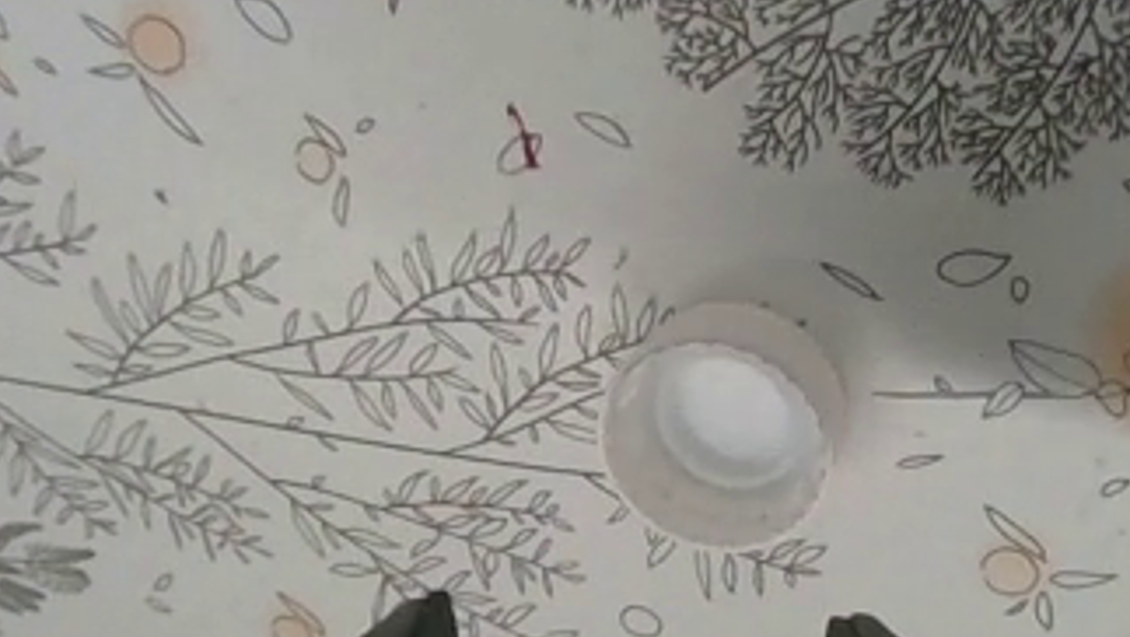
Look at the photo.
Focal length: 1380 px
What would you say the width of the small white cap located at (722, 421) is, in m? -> 0.03 m.
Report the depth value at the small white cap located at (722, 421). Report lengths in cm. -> 18 cm.
